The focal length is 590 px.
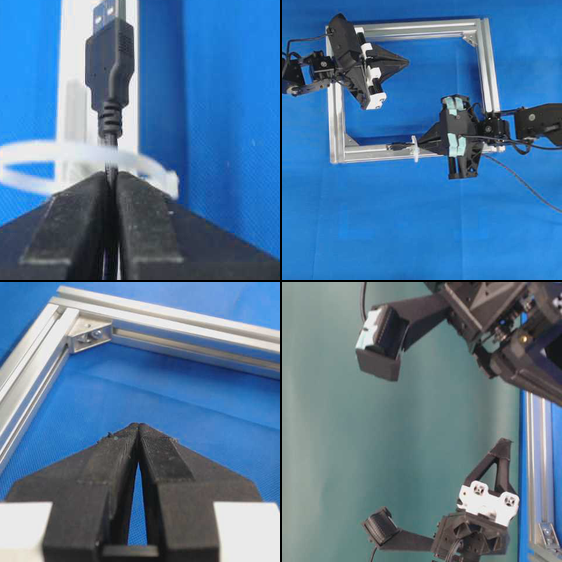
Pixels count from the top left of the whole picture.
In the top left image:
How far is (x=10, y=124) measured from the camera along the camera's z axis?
23.1 centimetres

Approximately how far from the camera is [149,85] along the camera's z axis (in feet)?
0.804

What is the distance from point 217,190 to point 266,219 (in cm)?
2.2

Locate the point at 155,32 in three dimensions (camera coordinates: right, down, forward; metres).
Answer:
(0.007, -0.046, 0.255)

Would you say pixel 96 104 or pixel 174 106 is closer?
pixel 96 104

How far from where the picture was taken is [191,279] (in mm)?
77

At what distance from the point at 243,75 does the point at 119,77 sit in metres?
0.097

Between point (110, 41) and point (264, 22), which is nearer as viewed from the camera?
point (110, 41)

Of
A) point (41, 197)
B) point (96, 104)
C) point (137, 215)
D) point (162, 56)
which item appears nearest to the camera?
point (137, 215)

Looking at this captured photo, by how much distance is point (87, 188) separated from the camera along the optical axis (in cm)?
13.3

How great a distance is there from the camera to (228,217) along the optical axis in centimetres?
22.5

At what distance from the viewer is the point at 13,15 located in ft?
0.819

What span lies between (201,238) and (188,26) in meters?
0.175

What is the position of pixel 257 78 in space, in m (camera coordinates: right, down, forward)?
(0.049, -0.026, 0.250)

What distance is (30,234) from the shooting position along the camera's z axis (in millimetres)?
96

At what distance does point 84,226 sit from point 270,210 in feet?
0.458

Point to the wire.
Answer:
[111, 60]

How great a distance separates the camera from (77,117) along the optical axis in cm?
21.7
